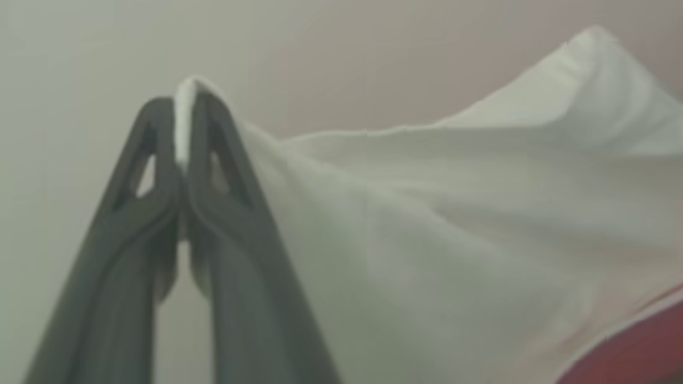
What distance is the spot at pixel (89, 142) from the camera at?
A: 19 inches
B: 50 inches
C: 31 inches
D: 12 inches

D

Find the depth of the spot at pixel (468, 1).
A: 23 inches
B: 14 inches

B

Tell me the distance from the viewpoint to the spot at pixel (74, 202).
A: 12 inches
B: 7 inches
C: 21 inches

A

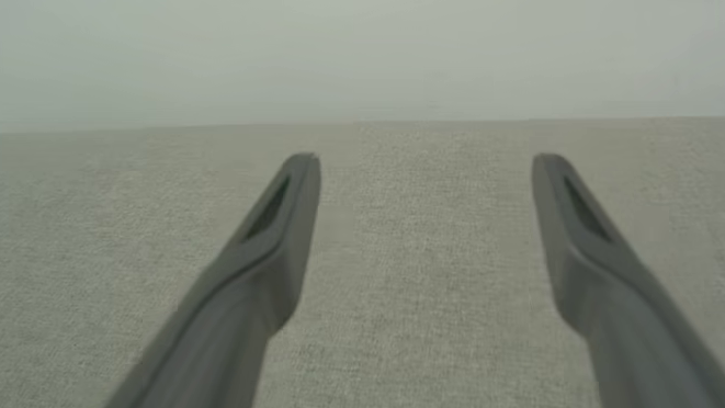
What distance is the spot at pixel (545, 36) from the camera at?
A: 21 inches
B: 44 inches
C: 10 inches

A

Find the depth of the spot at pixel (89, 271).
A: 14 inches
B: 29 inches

A

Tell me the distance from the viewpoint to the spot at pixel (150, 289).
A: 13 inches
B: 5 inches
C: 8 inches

A

